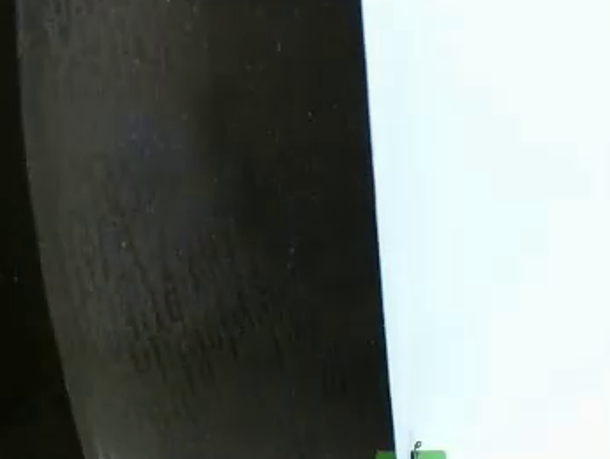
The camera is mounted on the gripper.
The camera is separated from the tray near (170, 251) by 14.9 centimetres.
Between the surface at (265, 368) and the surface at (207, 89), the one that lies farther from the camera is the surface at (265, 368).
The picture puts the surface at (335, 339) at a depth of 16.9 centimetres.
